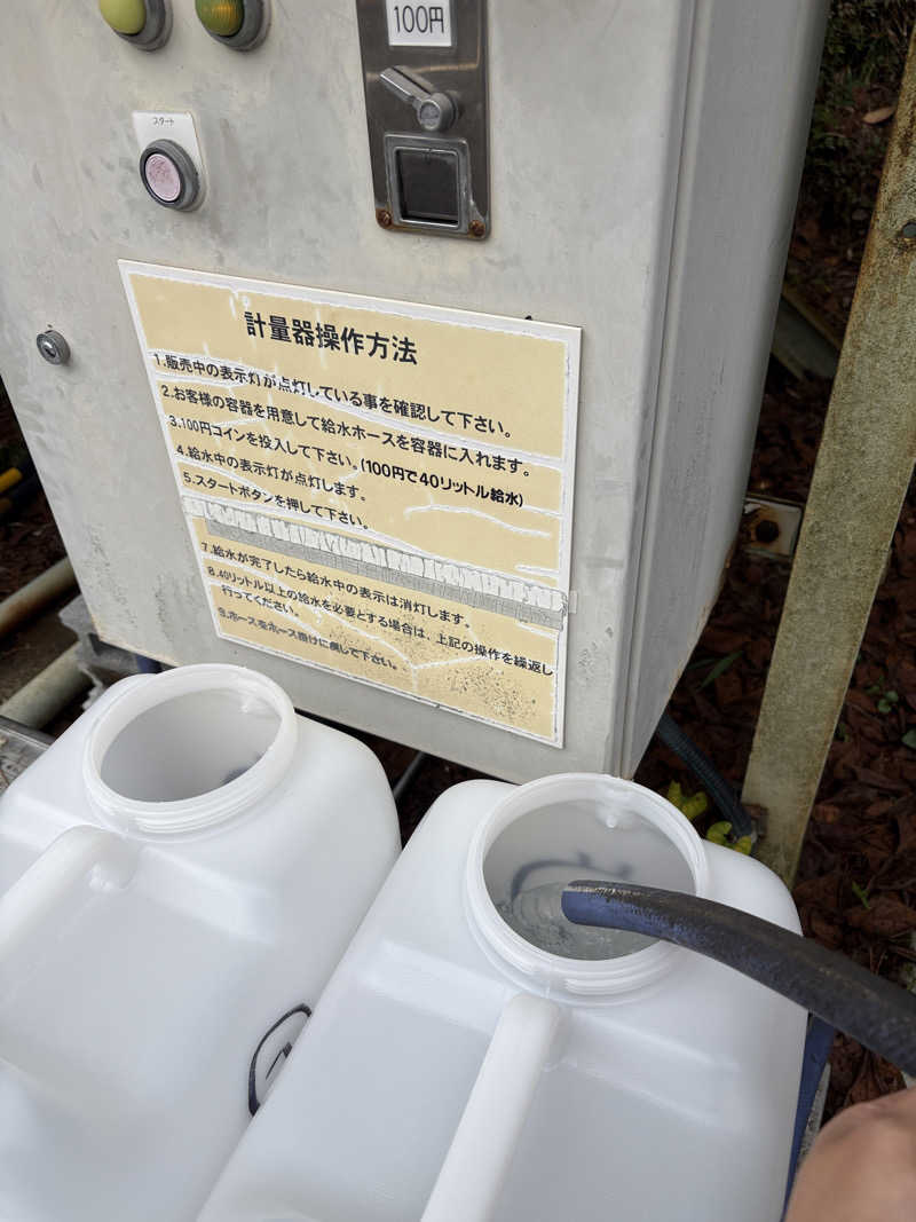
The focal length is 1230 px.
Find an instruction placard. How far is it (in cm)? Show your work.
Position in the image: (373, 481)
Edges: (125, 261), (565, 669)
Span in the image = sqrt((565 - 125)^2 + (669 - 261)^2) = 600 px
True span ≈ 36.0 cm
Distance = focal length * true span / span in the image = 1230 * 36.0 / 600 = 73.8 cm
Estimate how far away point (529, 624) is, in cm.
74.0
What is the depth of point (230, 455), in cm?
78.2
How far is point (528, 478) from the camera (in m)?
0.681
